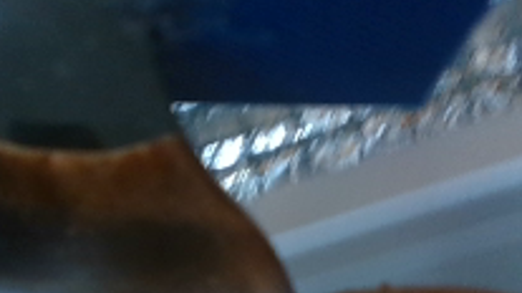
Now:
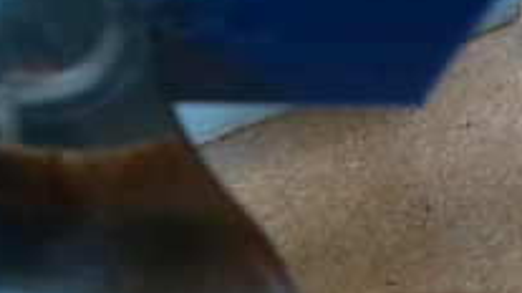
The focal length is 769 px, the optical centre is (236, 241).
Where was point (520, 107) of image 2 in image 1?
out of view
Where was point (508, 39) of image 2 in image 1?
out of view
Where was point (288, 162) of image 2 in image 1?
out of view
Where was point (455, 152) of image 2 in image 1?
out of view
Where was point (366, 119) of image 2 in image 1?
out of view
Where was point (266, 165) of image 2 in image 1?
out of view
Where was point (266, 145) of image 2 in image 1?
out of view
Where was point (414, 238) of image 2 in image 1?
out of view
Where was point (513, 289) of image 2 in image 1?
out of view
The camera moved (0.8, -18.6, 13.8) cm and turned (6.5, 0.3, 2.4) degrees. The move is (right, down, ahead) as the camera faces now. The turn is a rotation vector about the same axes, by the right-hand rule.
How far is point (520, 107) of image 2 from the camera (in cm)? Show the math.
Match in image 1: out of view, so can't triangulate
Depth by eye: about 21.3 cm
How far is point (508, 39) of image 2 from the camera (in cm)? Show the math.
Match in image 1: out of view, so can't triangulate
Depth by eye: about 21.1 cm
